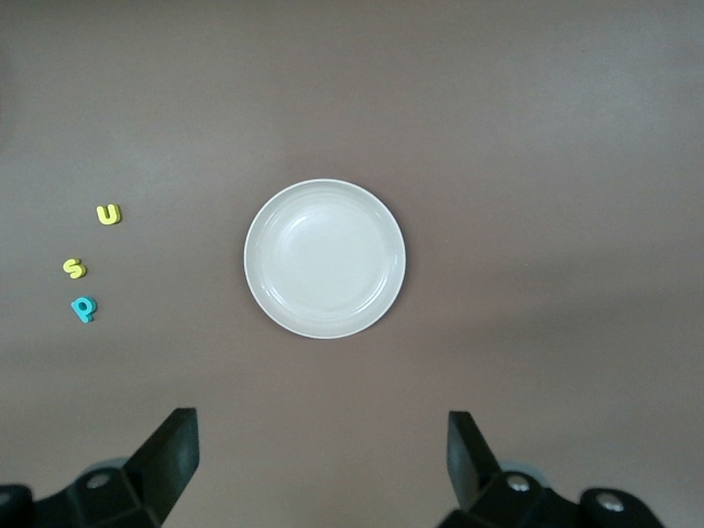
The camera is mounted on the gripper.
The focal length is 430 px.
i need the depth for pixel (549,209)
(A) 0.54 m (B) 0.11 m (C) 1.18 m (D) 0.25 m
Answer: (A) 0.54 m
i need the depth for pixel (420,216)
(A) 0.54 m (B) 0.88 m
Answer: (A) 0.54 m
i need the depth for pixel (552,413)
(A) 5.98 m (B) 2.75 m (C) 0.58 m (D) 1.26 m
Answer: (C) 0.58 m
